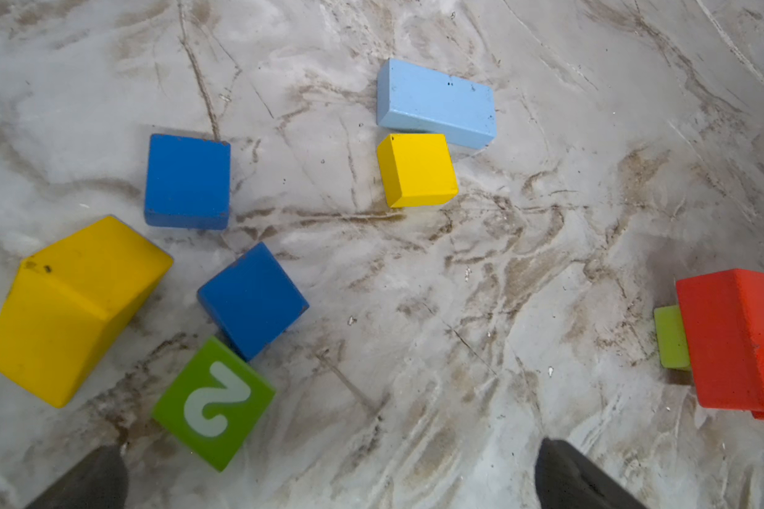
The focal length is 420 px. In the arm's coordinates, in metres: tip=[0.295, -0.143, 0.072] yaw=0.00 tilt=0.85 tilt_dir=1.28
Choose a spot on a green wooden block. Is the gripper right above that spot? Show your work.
Green wooden block: pixel (211, 406)
Going straight down, the gripper lands at: (272, 443)
Offset right in the picture ≈ -0.024 m
Offset up in the picture ≈ 0.013 m
Picture right, in the arm's axes = (cos(yaw), sin(yaw)) = (cos(0.00), sin(0.00)) = (1.000, 0.000)
Picture up, in the arm's axes = (-sin(yaw), cos(yaw)) = (0.000, 1.000)
Move = offset right * picture right + offset up * picture up = -0.024 * (1.000, 0.000) + 0.013 * (0.000, 1.000) = (-0.024, 0.013) m
Target = tip + move = (0.295, -0.143) + (-0.024, 0.013) = (0.271, -0.130) m
Length of the move = sqrt((-0.024)^2 + 0.013^2) = 0.027 m
Lined up (within 0.02 m)? 0.027 >= 0.02, so no
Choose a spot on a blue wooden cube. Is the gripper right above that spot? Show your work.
Blue wooden cube: pixel (187, 198)
Going straight down, the gripper lands at: (272, 443)
Offset right in the picture ≈ -0.039 m
Offset up in the picture ≈ 0.080 m
Picture right, in the arm's axes = (cos(yaw), sin(yaw)) = (cos(0.00), sin(0.00)) = (1.000, 0.000)
Picture up, in the arm's axes = (-sin(yaw), cos(yaw)) = (0.000, 1.000)
Move = offset right * picture right + offset up * picture up = -0.039 * (1.000, 0.000) + 0.080 * (0.000, 1.000) = (-0.039, 0.080) m
Target = tip + move = (0.295, -0.143) + (-0.039, 0.080) = (0.256, -0.063) m
Length of the move = sqrt((-0.039)^2 + 0.080^2) = 0.089 m
Lined up (within 0.02 m)? 0.089 >= 0.02, so no
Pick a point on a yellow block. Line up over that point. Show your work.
Yellow block: pixel (88, 281)
Going straight down, the gripper lands at: (272, 443)
Offset right in the picture ≈ -0.064 m
Offset up in the picture ≈ 0.047 m
Picture right, in the arm's axes = (cos(yaw), sin(yaw)) = (cos(0.00), sin(0.00)) = (1.000, 0.000)
Picture up, in the arm's axes = (-sin(yaw), cos(yaw)) = (0.000, 1.000)
Move = offset right * picture right + offset up * picture up = -0.064 * (1.000, 0.000) + 0.047 * (0.000, 1.000) = (-0.064, 0.047) m
Target = tip + move = (0.295, -0.143) + (-0.064, 0.047) = (0.231, -0.096) m
Length of the move = sqrt((-0.064)^2 + 0.047^2) = 0.079 m
Lined up before the move (within 0.02 m)? 0.079 >= 0.02, so no
